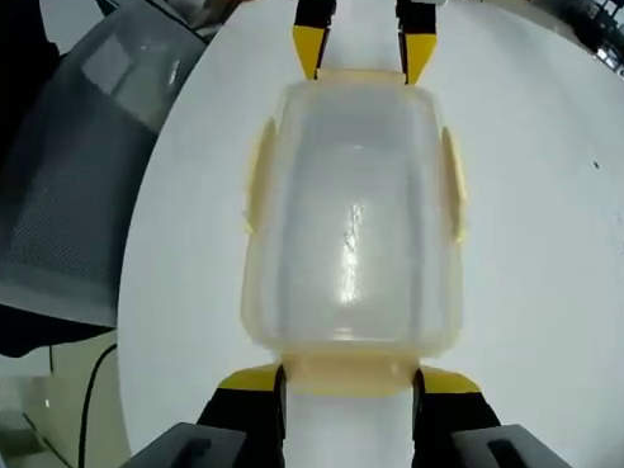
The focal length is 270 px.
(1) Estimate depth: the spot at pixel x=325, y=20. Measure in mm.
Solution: 131 millimetres.
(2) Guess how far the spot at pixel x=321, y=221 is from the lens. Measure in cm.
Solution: 19.7 centimetres.
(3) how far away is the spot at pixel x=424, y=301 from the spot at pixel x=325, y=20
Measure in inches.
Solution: 7.8 inches.
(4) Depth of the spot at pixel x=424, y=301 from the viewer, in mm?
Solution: 167 millimetres.
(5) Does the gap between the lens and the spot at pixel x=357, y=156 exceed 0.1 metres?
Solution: Yes.
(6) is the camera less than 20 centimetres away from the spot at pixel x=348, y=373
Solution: Yes.
